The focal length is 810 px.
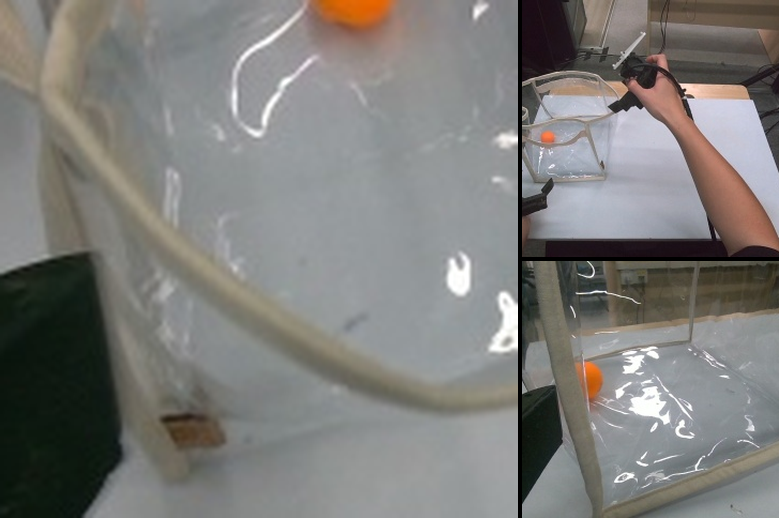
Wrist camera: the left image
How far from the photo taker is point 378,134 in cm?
36.4

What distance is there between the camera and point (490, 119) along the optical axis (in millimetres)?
354

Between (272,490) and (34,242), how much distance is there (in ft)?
0.508

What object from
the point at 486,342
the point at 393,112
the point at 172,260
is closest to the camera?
the point at 172,260

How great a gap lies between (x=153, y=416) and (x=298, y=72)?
18.4 centimetres

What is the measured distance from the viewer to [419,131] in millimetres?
360

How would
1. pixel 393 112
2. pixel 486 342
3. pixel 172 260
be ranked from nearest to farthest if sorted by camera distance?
pixel 172 260, pixel 486 342, pixel 393 112

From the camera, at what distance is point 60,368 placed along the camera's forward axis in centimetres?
8.4

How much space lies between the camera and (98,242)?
0.370 m

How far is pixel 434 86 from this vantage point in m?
0.367

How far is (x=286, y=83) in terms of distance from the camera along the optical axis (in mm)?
386

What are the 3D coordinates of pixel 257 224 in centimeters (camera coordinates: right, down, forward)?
(0.1, -1.5, 36.4)

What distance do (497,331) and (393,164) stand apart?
0.294 ft

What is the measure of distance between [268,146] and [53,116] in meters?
0.236

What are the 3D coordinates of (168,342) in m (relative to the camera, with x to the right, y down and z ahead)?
(-0.036, 0.035, 0.354)

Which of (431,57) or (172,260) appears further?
(431,57)

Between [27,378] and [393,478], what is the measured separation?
0.825 feet

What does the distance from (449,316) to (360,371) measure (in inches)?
8.43

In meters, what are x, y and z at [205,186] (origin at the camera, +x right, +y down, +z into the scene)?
(-0.022, -0.032, 0.377)

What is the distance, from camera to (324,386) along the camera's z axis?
32.8 cm

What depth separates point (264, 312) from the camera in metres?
0.124

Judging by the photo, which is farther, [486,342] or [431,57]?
[431,57]
